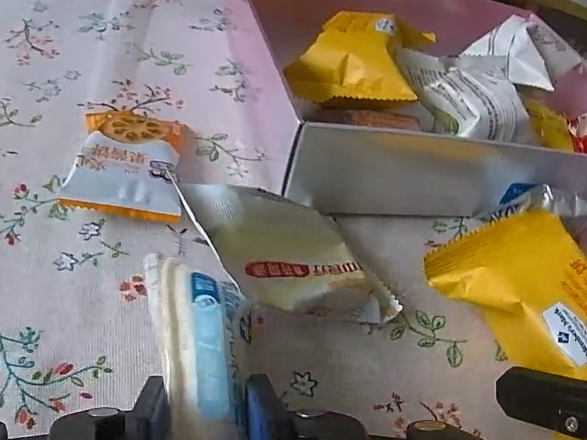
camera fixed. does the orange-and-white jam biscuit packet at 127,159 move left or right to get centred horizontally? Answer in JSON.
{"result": "right"}
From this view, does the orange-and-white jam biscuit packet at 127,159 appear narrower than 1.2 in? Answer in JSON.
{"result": false}
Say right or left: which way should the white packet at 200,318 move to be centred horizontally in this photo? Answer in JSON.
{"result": "right"}
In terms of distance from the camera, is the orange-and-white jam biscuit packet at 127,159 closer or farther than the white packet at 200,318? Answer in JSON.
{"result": "farther"}
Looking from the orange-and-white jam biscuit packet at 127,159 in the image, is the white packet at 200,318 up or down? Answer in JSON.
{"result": "down"}
